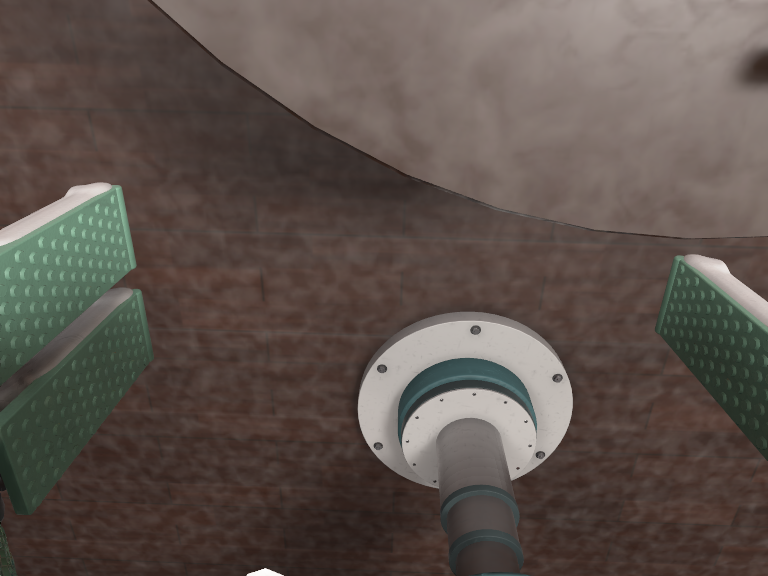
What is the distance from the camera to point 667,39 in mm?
393

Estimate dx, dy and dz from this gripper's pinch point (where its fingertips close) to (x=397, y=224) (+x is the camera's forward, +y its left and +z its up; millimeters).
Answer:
(1107, -26, 145)

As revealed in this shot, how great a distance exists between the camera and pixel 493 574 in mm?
893

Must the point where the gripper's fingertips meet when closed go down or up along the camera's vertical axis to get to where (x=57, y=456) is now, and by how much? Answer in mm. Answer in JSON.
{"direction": "down", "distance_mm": 42}

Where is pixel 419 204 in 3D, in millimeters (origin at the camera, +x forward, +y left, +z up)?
(1259, -80, 188)

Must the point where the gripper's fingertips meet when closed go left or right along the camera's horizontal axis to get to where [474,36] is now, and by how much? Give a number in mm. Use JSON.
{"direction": "right", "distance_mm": 59}

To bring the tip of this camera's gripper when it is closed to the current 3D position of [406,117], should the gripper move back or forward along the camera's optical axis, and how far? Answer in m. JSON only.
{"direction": "forward", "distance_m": 0.247}

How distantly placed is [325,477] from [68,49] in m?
1.25

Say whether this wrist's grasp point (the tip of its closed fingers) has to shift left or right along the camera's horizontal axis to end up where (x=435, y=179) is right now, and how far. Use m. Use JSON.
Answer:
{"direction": "right", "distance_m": 0.036}

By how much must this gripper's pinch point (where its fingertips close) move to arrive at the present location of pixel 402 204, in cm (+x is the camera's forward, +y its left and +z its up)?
(108.5, -3.7, 18.8)

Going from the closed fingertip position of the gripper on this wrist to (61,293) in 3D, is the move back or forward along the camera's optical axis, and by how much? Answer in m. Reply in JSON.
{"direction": "back", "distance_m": 0.038}

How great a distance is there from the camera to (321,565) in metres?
1.82

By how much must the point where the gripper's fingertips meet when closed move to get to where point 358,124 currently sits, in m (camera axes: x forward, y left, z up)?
(0.250, 0.024, 0.124)

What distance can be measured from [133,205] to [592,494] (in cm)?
147.6

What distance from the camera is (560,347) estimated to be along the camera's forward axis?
1.42 m

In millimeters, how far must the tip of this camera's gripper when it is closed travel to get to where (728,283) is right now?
91

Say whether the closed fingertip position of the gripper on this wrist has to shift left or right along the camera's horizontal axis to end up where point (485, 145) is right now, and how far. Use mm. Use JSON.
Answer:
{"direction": "right", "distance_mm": 73}

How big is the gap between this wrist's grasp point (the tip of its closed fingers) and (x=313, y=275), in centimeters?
118.6

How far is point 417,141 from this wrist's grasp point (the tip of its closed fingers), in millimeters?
279

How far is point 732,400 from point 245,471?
166.7cm
